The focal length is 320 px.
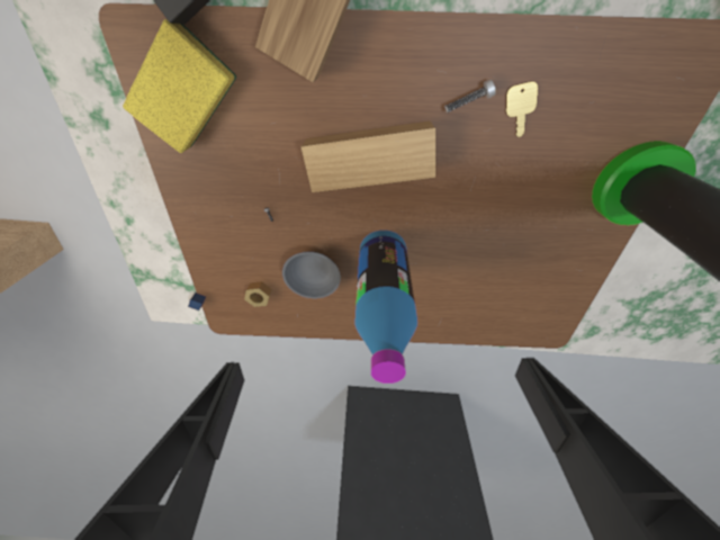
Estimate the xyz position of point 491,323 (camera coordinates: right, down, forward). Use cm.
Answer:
(20.3, 8.3, 49.9)

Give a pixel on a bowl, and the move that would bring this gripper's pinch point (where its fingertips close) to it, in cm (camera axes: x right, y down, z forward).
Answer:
(311, 275), offset (-7.7, -3.2, 32.2)

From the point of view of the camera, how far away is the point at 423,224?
40.2cm

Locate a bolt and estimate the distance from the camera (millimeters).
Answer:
[474,96], 308 millimeters

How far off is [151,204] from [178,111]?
0.142 metres

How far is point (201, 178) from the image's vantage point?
37.7 centimetres

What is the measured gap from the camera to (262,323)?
0.516 metres

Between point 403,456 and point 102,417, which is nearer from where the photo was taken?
point 403,456

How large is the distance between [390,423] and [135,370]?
51.33 inches

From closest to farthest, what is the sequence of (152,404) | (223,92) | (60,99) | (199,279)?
1. (223,92)
2. (60,99)
3. (199,279)
4. (152,404)

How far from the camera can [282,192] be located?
15.11 inches

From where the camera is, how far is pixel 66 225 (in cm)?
114.1

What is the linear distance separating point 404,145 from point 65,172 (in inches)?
48.17

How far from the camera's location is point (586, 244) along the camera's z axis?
0.411 meters

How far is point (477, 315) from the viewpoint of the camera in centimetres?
49.0

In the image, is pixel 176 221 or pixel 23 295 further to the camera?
pixel 23 295

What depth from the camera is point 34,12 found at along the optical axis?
0.293 meters

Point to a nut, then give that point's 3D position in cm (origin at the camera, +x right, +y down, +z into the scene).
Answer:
(255, 297), at (-15.3, 4.1, 47.5)

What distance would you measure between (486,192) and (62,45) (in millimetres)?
453

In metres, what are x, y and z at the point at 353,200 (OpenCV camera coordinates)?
(-0.007, -0.083, 0.387)

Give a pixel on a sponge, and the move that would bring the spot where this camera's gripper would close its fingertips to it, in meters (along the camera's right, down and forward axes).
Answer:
[178,87], offset (-0.177, -0.209, 0.171)

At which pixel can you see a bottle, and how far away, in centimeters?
(385, 304), 29.9 centimeters

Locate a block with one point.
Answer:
(370, 156)
